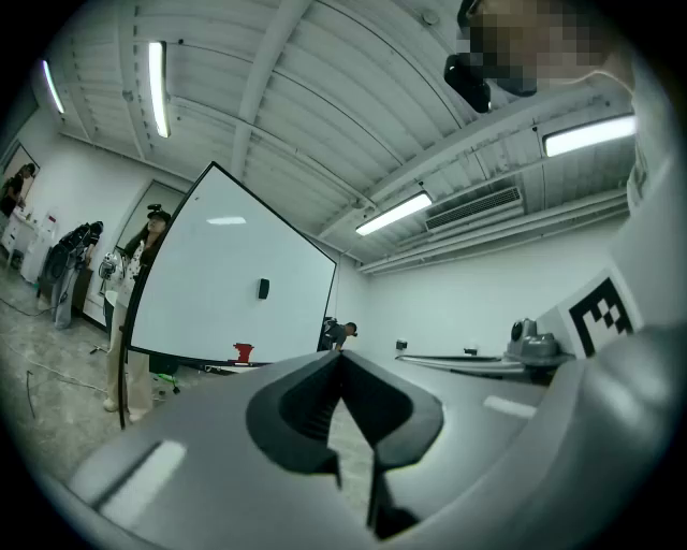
[request] What's farther from the viewpoint: the spot at pixel (464, 155) or the eraser @ (263, 289)? Tell me briefly.
[reply] The farther one is the spot at pixel (464, 155).
[request] What's farther from the viewpoint: the spot at pixel (448, 310) or the spot at pixel (367, 305)? Tell me briefly.
[reply] The farther one is the spot at pixel (367, 305).
[request] What's farther from the viewpoint: the spot at pixel (424, 193) or the spot at pixel (403, 189)? Tell me briefly.
[reply] The farther one is the spot at pixel (403, 189).
[request] What's farther from the viewpoint: the spot at pixel (245, 214) or the spot at pixel (294, 329)? Tell me briefly.
[reply] The farther one is the spot at pixel (294, 329).
[request] What's the length of the vector from the spot at pixel (403, 189) to the eraser @ (263, 289) in m? Tell me briefly.
[reply] About 1.80m.
[request] Let me check the distance from the spot at pixel (448, 310) to the spot at pixel (424, 193). (Unit: m) Tell me briefly.
[reply] About 1.54m.
[request] Next, the distance between the spot at pixel (367, 305) and the spot at pixel (245, 214). (Unit: m) Tell me briefly.
[reply] Approximately 2.77m.
